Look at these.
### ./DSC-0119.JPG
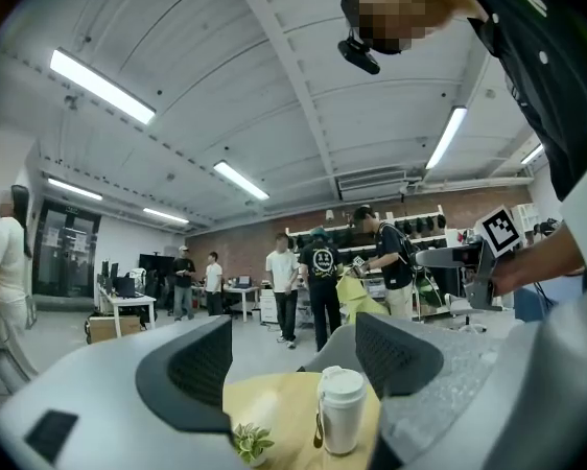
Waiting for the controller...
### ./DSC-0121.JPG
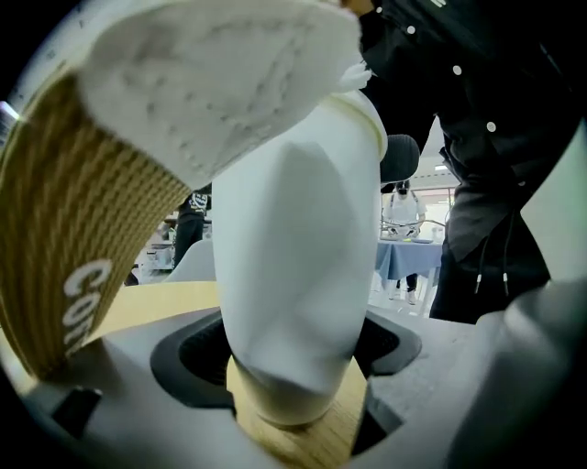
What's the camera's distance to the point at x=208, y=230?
7.4 feet
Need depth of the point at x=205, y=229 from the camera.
7.3 feet
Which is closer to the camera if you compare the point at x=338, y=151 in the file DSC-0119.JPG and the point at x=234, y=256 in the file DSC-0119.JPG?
The point at x=338, y=151 in the file DSC-0119.JPG
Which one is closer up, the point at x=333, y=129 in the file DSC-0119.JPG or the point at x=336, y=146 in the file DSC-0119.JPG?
The point at x=333, y=129 in the file DSC-0119.JPG
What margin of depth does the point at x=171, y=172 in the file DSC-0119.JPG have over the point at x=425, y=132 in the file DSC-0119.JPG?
2.3 feet
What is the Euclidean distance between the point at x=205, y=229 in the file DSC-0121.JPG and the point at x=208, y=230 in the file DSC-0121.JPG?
0.2 feet
